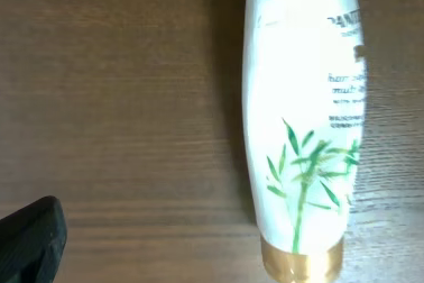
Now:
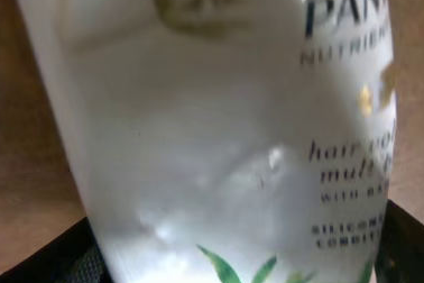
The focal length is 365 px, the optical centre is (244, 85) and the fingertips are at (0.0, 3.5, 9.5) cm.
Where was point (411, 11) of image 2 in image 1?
[409, 38]
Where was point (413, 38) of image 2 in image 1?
[411, 53]
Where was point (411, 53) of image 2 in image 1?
[410, 60]
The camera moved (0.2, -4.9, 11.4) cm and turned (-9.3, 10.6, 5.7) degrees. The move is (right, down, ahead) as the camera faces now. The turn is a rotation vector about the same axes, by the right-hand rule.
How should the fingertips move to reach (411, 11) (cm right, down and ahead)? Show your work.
In image 1: (409, 38)
Lens distortion: small
Without the rotation = (409, 38) rotated by (9.3, -10.6, -5.7) degrees = (329, -32)
Disparity in x = 329 − 411 = -82 px
Pixels from centre = 329 − 244 = 85 px
Depth = (focal length × move right − pixels from centre × move ahead) ÷ disparity = (365 × 0.2 − 85 × 11.4) ÷ (-82) = (73 − 969) ÷ (-82) = -896 ÷ (-82) = 10.9 cm
Right of the camera = (x − centre x) × depth ÷ focal length = (411 − 244) × 10.9 ÷ 365 = 5.0 cm
Down from the camera = (y − centre y) × depth ÷ focal length = (11 − 85) × 10.9 ÷ 365 = -2.2 cm
From the fingertips = (right, down, depth) − fingertips = (5.0, -2.2, 10.9) − (0.0, 3.5, 9.5) = (5.0, -5.7, 1.4) cm
Between the fingers? no
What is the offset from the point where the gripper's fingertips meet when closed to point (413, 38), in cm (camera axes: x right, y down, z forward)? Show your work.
In image 1: (411, 53)
Lens distortion: small
Without the rotation = (411, 53) rotated by (9.3, -10.6, -5.7) degrees = (332, -17)
Disparity in x = 332 − 413 = -81 px
Pixels from centre = 332 − 244 = 88 px
Depth = (focal length × move right − pixels from centre × move ahead) ÷ disparity = (365 × 0.2 − 88 × 11.4) ÷ (-81) = (73 − 1003.2) ÷ (-81) = -930.2 ÷ (-81) = 11.5 cm
Right of the camera = (x − centre x) × depth ÷ focal length = (413 − 244) × 11.5 ÷ 365 = 5.3 cm
Down from the camera = (y − centre y) × depth ÷ focal length = (38 − 85) × 11.5 ÷ 365 = -1.5 cm
From the fingertips = (right, down, depth) − fingertips = (5.3, -1.5, 11.5) − (0.0, 3.5, 9.5) = (5.3, -5.0, 2.0) cm
Between the fingers? no
